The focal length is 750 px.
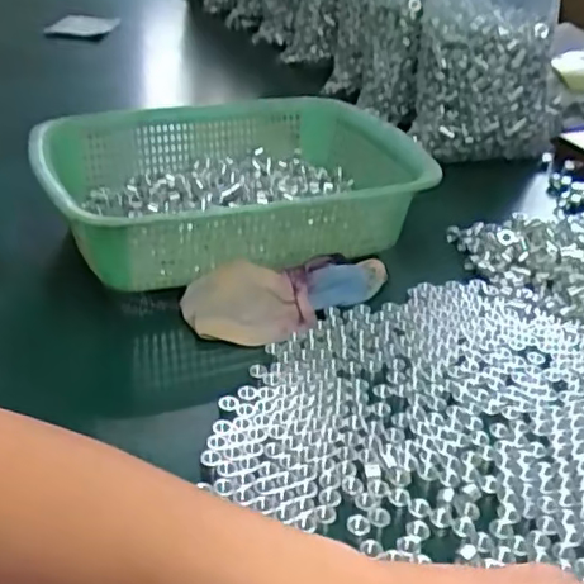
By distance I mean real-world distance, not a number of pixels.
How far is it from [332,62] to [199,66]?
32.1 cm

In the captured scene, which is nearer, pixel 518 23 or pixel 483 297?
pixel 483 297

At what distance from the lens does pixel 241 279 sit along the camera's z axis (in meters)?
0.545

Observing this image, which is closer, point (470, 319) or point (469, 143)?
point (470, 319)

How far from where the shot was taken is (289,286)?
546 mm

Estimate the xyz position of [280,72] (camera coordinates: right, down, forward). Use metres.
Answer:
(-0.017, -0.329, 1.134)

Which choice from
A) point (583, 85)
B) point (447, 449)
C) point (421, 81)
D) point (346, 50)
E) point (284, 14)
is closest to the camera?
point (447, 449)

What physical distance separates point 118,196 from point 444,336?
325 millimetres

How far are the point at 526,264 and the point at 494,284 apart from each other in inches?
1.48

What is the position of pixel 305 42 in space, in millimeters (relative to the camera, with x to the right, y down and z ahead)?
(20, -360, 1091)

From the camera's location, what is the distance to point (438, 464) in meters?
0.429

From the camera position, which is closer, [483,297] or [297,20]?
[483,297]

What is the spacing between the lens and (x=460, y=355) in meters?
0.517

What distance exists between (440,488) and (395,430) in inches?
1.96

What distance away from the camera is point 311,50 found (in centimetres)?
109.0

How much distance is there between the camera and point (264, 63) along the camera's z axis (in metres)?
1.184

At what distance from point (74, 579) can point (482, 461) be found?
242 millimetres

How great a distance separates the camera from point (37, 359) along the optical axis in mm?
619

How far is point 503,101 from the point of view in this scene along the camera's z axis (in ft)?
2.410

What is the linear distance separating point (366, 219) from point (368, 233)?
18mm

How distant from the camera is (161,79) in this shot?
1.399m

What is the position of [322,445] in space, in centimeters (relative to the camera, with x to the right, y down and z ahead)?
(1.8, 8.9, 43.5)

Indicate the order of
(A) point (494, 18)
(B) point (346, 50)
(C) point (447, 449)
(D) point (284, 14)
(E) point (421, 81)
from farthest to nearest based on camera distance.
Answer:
1. (D) point (284, 14)
2. (B) point (346, 50)
3. (E) point (421, 81)
4. (A) point (494, 18)
5. (C) point (447, 449)
